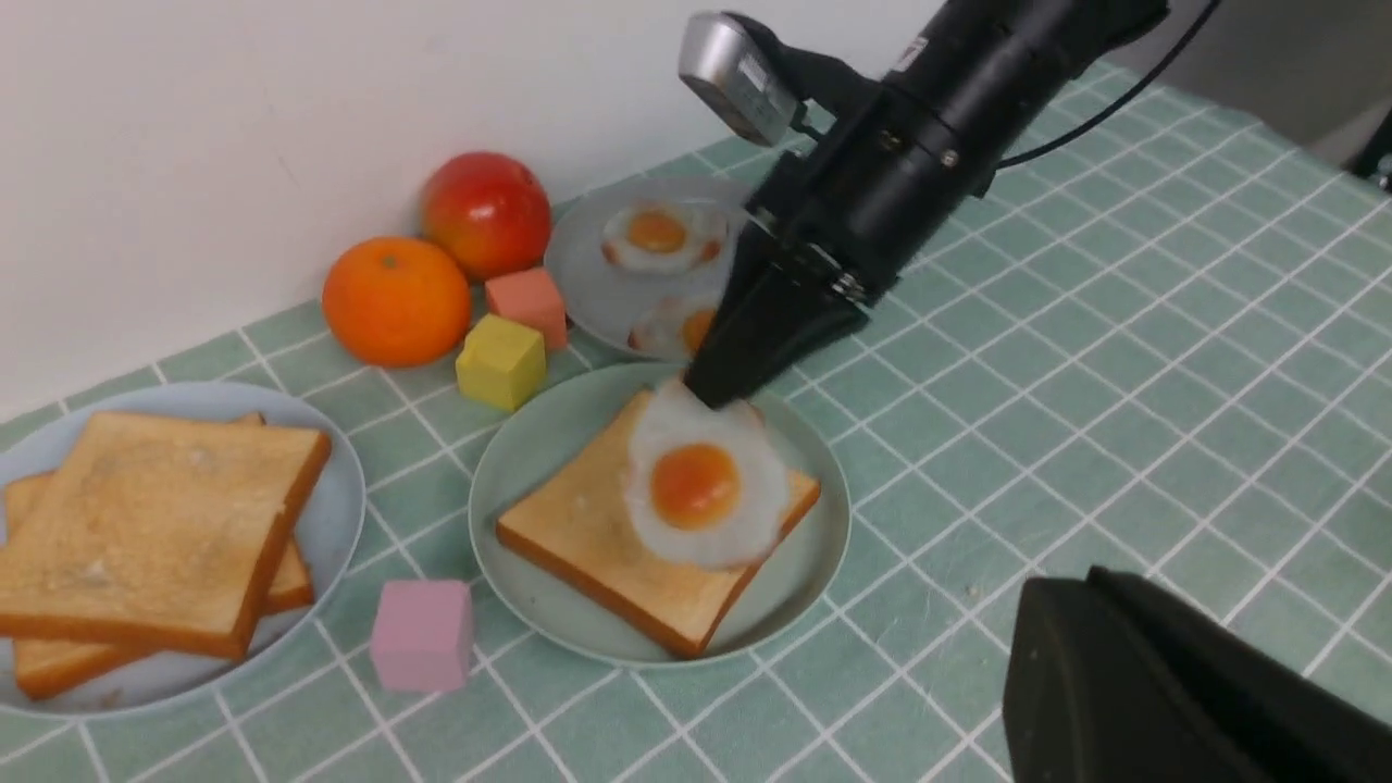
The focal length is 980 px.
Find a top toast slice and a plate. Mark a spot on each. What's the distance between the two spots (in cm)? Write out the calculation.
Top toast slice: at (137, 567), depth ≈ 41.8 cm
Plate: at (171, 675), depth ≈ 41.9 cm
Difference across the image ≈ 4.8 cm
Depth difference = 41.9 - 41.8 = 0.1 cm
Distance = sqrt(difference across the image^2 + depth difference^2) = sqrt(4.8^2 + 0.1^2) = 4.8 cm
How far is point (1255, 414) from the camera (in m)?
0.574
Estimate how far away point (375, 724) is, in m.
0.415
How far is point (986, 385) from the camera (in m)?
0.579
